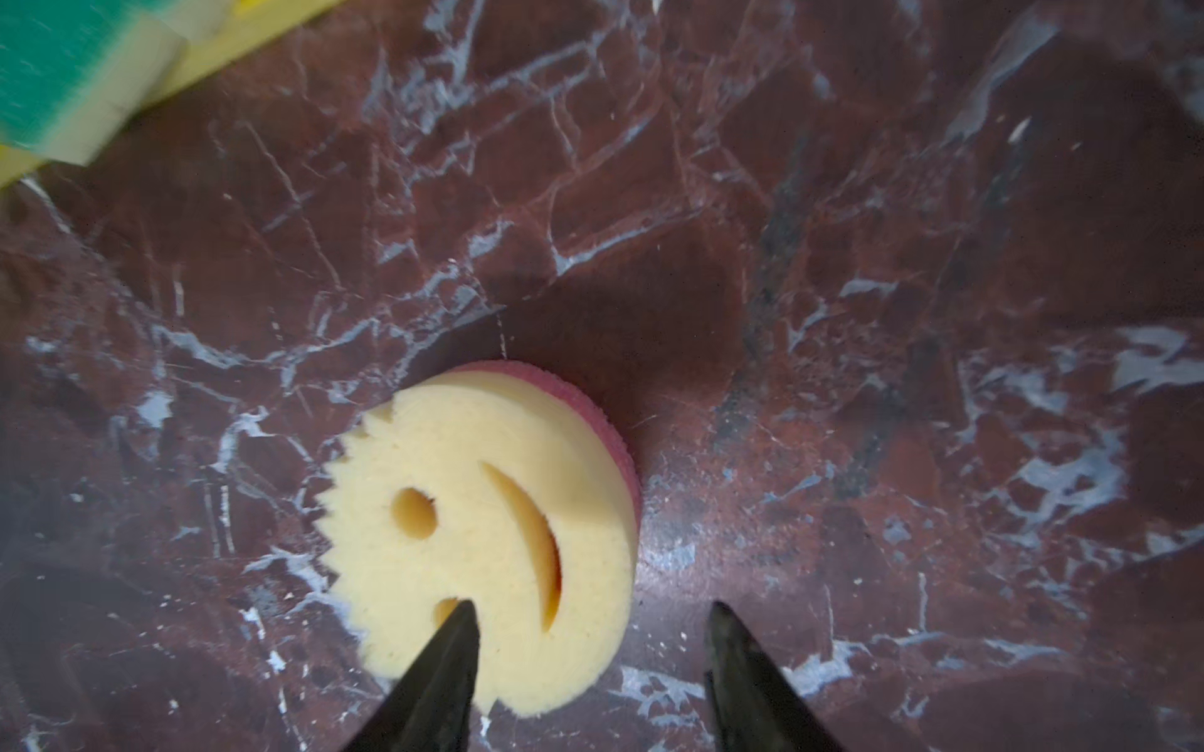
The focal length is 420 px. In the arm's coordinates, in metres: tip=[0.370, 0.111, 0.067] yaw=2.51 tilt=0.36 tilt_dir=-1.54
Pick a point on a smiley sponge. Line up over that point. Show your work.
Smiley sponge: at (481, 515)
Spot straight below the gripper: (600, 557)
Offset right in the picture ≈ -0.035 m
Offset up in the picture ≈ 0.008 m
Picture right, in the arm's axes = (cos(yaw), sin(yaw)) = (cos(2.51), sin(2.51)) = (-0.807, 0.590)
Picture up, in the arm's axes = (-sin(yaw), cos(yaw)) = (-0.590, -0.807)
Move = offset right × picture right + offset up × picture up = -0.035 × (-0.807, 0.590) + 0.008 × (-0.590, -0.807) = (0.024, -0.027) m
Target = tip + move = (0.370, 0.111) + (0.024, -0.027) = (0.394, 0.084) m
Distance to move = √(0.024² + (-0.027)²) = 0.036 m
Lined up already (within 0.02 m)? 0.036 ≥ 0.02, so no
